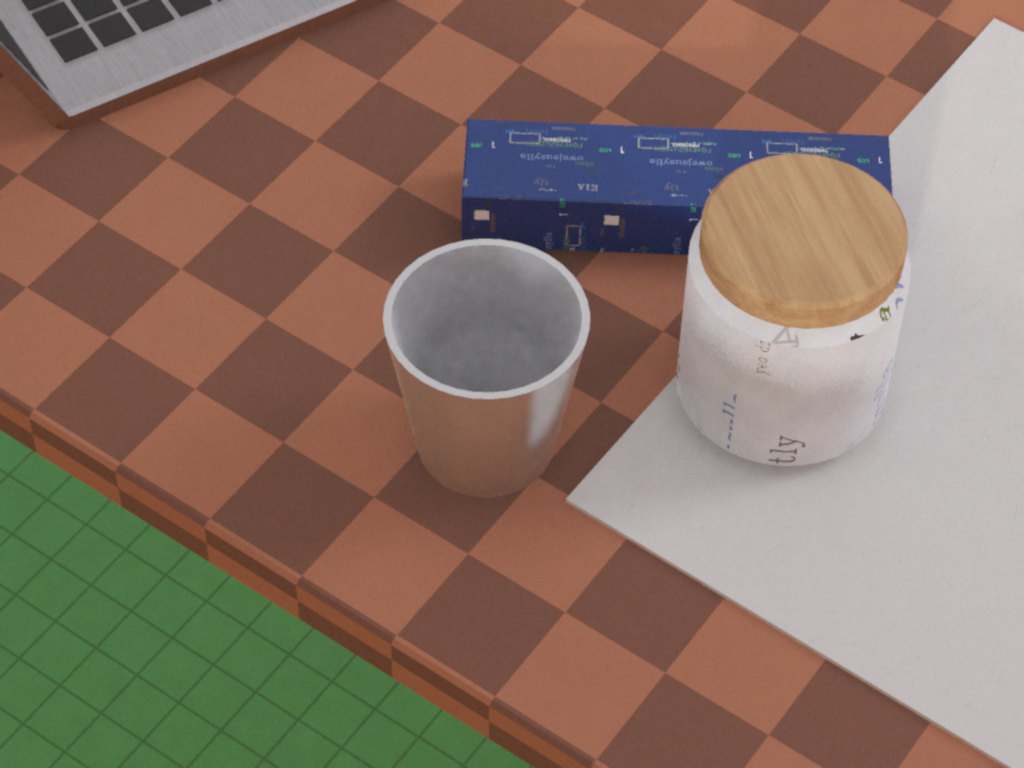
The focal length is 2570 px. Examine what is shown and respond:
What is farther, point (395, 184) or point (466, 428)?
point (395, 184)

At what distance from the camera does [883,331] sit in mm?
965

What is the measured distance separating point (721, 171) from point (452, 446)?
183 millimetres

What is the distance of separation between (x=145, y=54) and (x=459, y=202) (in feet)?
0.52

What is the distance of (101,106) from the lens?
1.13m

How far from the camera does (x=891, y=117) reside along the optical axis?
1.14 metres

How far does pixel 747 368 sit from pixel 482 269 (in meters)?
0.11

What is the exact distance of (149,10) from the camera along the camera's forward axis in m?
1.16

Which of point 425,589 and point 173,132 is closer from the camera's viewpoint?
point 425,589

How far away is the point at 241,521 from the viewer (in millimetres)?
1002

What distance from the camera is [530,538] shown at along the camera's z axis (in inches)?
39.31

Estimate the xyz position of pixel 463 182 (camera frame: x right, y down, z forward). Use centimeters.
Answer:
(-2.0, -8.4, 106.7)

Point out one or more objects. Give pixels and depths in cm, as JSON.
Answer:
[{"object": "box", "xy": [620, 179], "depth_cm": 106.8}]

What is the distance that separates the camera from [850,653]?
0.97 m

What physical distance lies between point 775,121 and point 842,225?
0.600ft

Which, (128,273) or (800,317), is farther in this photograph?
(128,273)

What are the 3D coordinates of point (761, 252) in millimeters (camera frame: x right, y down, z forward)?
(93, -49, 955)

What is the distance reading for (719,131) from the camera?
42.74 inches
